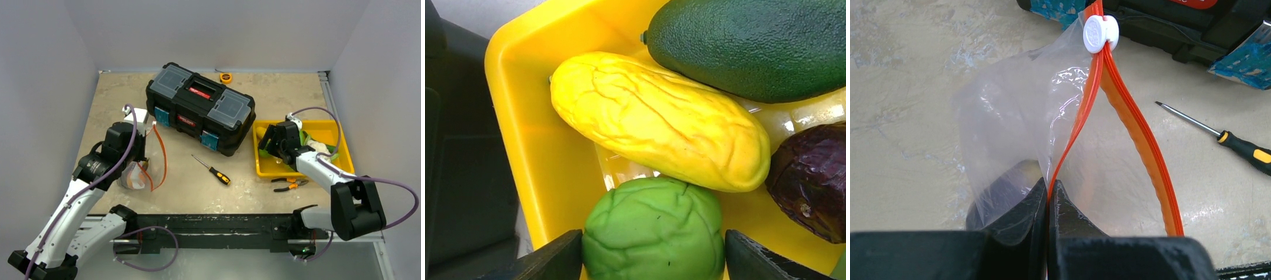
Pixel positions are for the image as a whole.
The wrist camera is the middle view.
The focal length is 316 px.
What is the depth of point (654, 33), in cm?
14.3
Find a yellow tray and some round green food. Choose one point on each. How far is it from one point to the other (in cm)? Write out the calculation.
Yellow tray: at (527, 148), depth ≈ 15.2 cm
Round green food: at (654, 242), depth ≈ 12.3 cm
Offset across the image ≈ 7.2 cm
Depth offset = 15.2 - 12.3 = 2.9 cm
Total distance = √(offset across the image² + depth offset²) = √(7.2² + 2.9²) = 7.8 cm
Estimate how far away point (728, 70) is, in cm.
13.1
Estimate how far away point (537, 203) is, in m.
0.148
